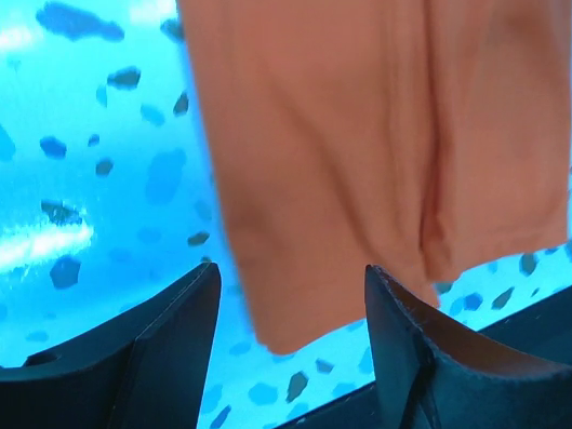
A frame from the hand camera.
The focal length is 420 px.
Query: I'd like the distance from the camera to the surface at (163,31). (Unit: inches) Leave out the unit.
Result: 7.1
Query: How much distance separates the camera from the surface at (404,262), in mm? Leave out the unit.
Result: 230
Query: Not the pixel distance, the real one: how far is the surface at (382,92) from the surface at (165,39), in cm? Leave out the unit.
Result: 10.6
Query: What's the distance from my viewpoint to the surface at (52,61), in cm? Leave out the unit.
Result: 17.3
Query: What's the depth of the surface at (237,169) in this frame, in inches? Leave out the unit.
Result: 8.0
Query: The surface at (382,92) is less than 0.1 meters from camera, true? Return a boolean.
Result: False
